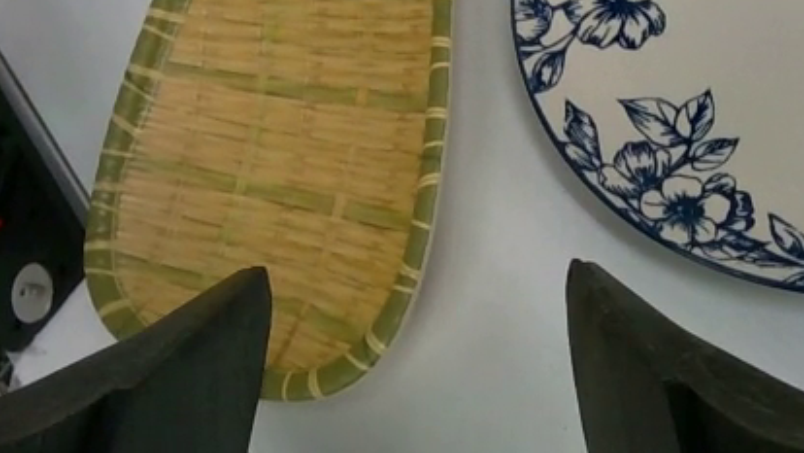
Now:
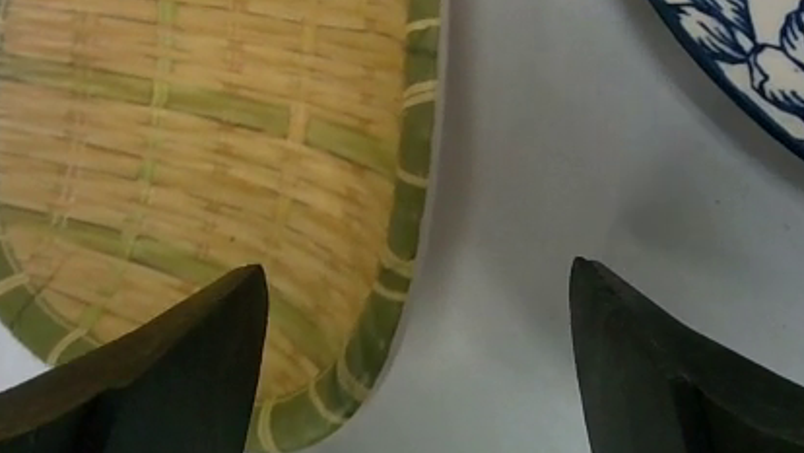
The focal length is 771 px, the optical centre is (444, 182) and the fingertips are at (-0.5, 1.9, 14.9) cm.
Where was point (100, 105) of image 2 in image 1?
[196, 191]
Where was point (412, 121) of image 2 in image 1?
[423, 195]
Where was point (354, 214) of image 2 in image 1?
[376, 257]
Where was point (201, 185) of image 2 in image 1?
[263, 245]
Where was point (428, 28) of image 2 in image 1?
[436, 145]
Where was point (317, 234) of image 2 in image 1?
[349, 272]
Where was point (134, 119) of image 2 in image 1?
[220, 201]
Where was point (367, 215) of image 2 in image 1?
[386, 255]
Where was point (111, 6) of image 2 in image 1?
[215, 128]
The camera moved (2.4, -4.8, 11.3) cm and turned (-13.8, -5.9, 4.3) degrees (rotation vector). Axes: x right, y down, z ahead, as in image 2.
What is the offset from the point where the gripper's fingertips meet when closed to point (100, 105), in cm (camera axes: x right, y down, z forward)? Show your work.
In image 1: (196, 191)
Lens distortion: small
With the camera's turn undone = (196, 191) rotated by (13.8, 5.9, -4.3) degrees = (271, 20)
Parallax in x = 271 - 100 = 171 px
Pixels from centre = 271 - 444 = -173 px
Depth = (focal length * move right - pixels from centre * move ahead) / parallax = (771 * 2.4 - (-173) * 11.3) / 171 = (1850.4 - (-1954.9)) / 171 = 3805.3 / 171 = 22.3 cm
Right of the camera = (x - centre x) * depth / focal length = (100 - 444) * 22.3 / 771 = -9.9 cm
Down from the camera = (y - centre y) * depth / focal length = (105 - 182) * 22.3 / 771 = -2.2 cm
Offset = (right, down, depth) - fingertips = (-9.9, -2.2, 22.3) - (-0.5, 1.9, 14.9) = (-9.4, -4.1, 7.4) cm
If I closed now, would that point be between the fingertips? no
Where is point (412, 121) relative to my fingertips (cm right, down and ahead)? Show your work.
In image 1: (423, 195)
Lens distortion: small
With the camera's turn undone = (423, 195) rotated by (13.8, 5.9, -4.3) degrees = (497, 5)
Parallax in y = 5 - 121 = -116 px
Pixels from centre = 5 - 182 = -177 px
Depth = (focal length * move down - pixels from centre * move ahead) / parallax = (771 * (-4.8) - (-177) * 11.3) / (-116) = (-3700.8 - (-2000.1)) / (-116) = -1700.7 / (-116) = 14.7 cm
Right of the camera = (x - centre x) * depth / focal length = (412 - 444) * 14.7 / 771 = -0.6 cm
Down from the camera = (y - centre y) * depth / focal length = (121 - 182) * 14.7 / 771 = -1.2 cm
Offset = (right, down, depth) - fingertips = (-0.6, -1.2, 14.7) - (-0.5, 1.9, 14.9) = (-0.1, -3.1, -0.2) cm
If I closed now, would that point be between the fingertips? no
